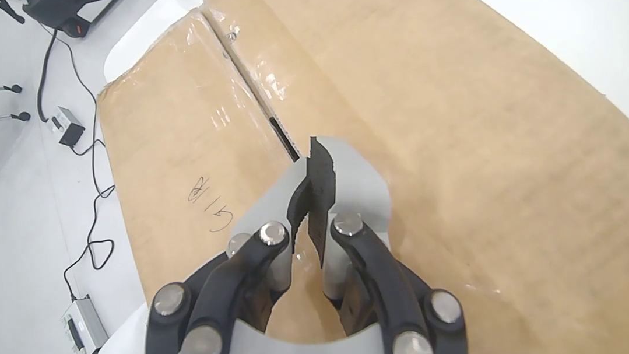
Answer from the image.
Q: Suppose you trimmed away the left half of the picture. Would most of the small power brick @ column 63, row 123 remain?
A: no
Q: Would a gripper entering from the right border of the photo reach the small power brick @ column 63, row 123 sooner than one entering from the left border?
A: no
